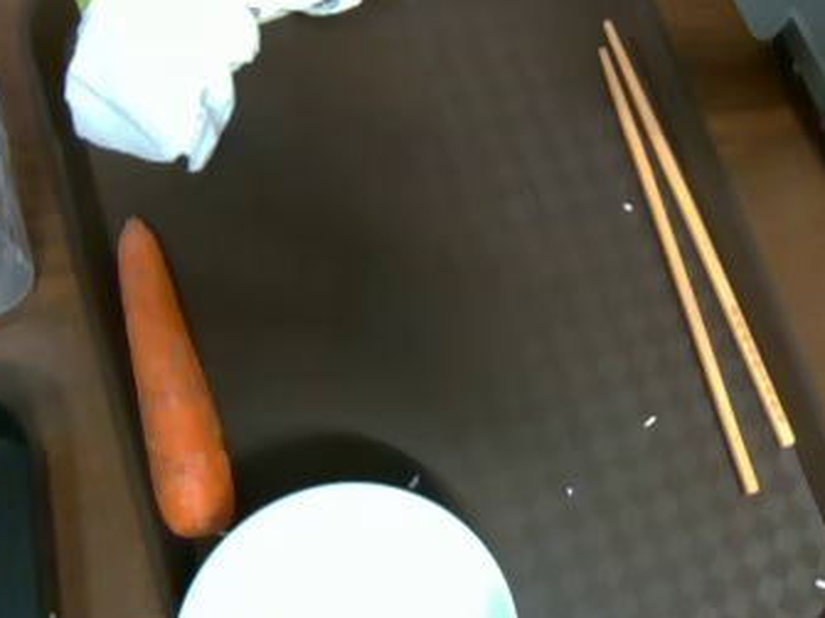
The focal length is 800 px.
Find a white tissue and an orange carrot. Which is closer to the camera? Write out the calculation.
White tissue: pixel (166, 38), depth ≈ 34.3 cm
Orange carrot: pixel (193, 483), depth ≈ 30.1 cm
Depths: 30.1 < 34.3
Closer: orange carrot
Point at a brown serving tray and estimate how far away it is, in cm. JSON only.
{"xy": [407, 235], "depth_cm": 37.2}
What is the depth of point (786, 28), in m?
0.432
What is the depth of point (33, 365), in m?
0.324
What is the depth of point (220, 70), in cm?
35.2
